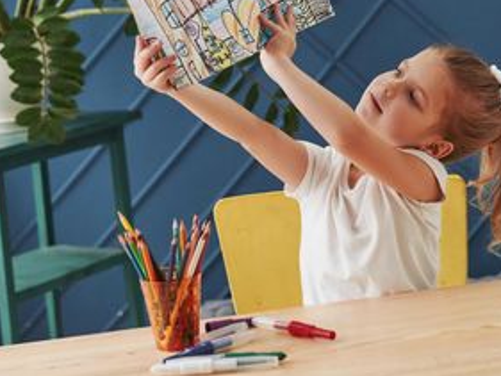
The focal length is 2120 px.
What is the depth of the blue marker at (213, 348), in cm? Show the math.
Edge pixels: (162, 360), (254, 336)
Actual size across the line of sight ≈ 12.1 cm
Apparent size = √((254 - 162)² + (360 - 336)²) = 95 px
Depth = focal length · actual size / apparent size = 2120 · 12.1 / 95 = 270.0 cm
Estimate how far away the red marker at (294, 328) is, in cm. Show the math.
Edge pixels: (251, 319), (336, 337)
Actual size across the line of sight ≈ 11.3 cm
Apparent size = √((336 - 251)² + (337 - 319)²) = 87 px
Depth = focal length · actual size / apparent size = 2120 · 11.3 / 87 = 275.4 cm
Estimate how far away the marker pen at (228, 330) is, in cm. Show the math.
Edge pixels: (201, 338), (248, 328)
Actual size across the line of sight ≈ 6.3 cm
Apparent size = √((248 - 201)² + (338 - 328)²) = 48 px
Depth = focal length · actual size / apparent size = 2120 · 6.3 / 48 = 278.2 cm
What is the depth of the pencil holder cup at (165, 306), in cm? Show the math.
Edge pixels: (170, 281), (170, 352)
Actual size across the line of sight ≈ 9.2 cm
Apparent size = 352 - 281 = 71 px
Depth = focal length · actual size / apparent size = 2120 · 9.2 / 71 = 274.7 cm
